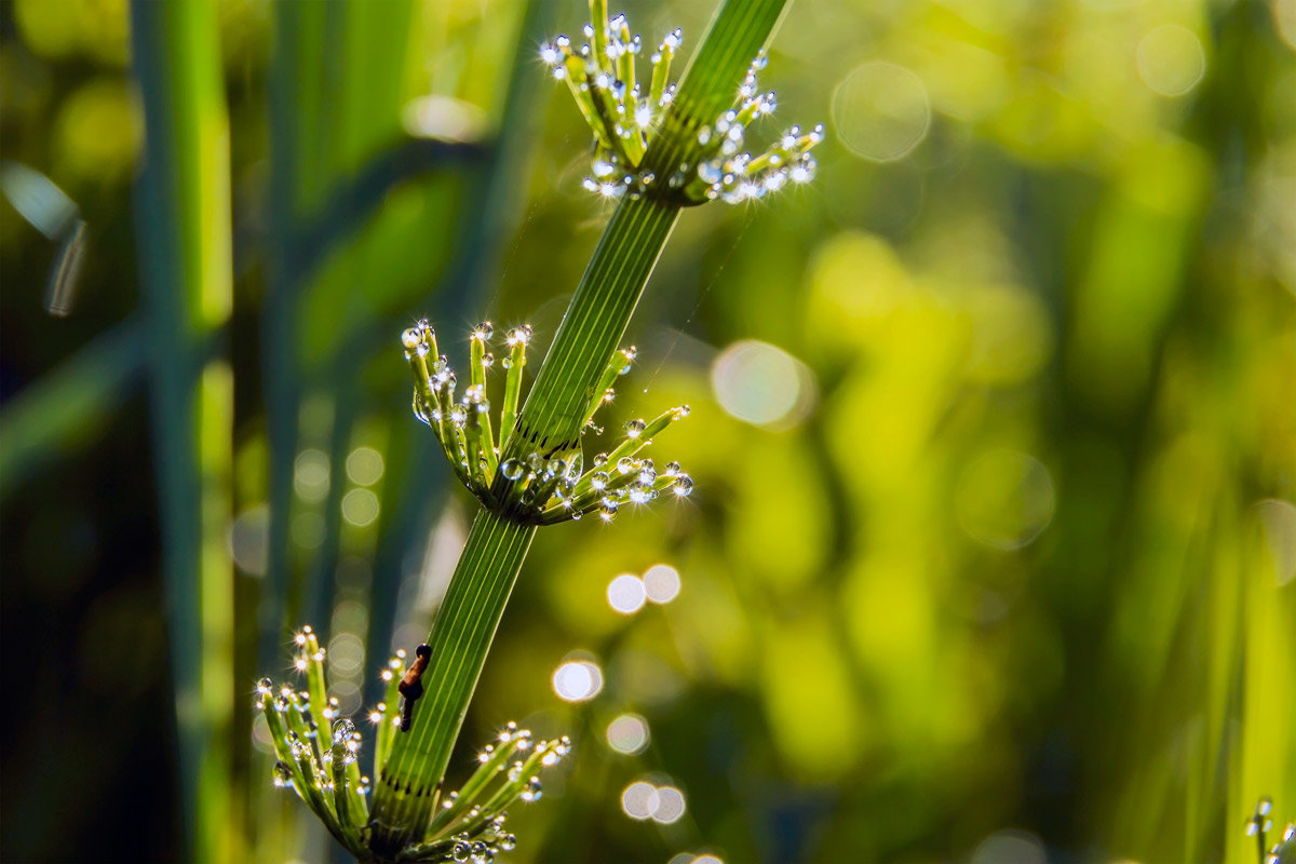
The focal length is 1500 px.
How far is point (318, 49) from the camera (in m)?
0.161
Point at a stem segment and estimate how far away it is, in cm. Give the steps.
Pixel: (448, 679)
Edges: (383, 852), (505, 521)
Span in pixels = sqrt((505 - 383)^2 + (852 - 521)^2) = 353 px
True span: about 2.6 cm
Depth = focal length * true span / span in pixels = 1500 * 2.6 / 353 = 11.0 cm
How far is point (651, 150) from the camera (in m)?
0.110
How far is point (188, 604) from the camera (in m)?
0.146
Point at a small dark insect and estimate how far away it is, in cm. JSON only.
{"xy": [413, 686], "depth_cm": 11.0}
